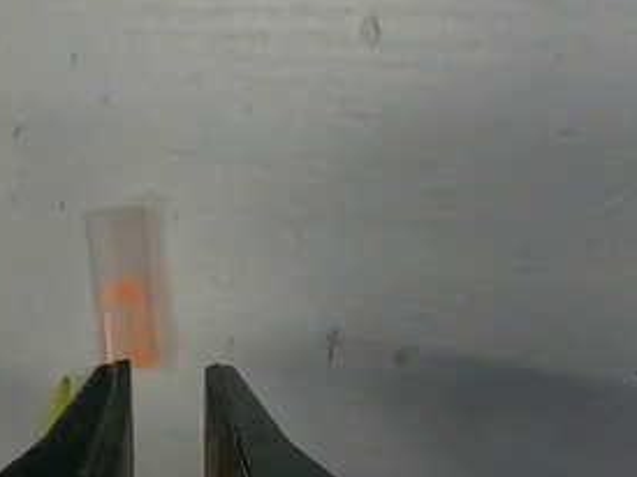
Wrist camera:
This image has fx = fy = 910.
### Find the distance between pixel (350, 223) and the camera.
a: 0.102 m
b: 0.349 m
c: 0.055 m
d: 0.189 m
d

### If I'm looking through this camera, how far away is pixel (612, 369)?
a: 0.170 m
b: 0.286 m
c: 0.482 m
a

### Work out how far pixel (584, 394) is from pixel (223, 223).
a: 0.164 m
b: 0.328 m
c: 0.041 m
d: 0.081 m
d

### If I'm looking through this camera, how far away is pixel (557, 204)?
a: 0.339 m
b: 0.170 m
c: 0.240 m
b

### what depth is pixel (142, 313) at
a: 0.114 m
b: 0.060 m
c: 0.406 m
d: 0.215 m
d

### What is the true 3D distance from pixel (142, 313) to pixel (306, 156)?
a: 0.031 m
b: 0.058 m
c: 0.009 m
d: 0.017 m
b

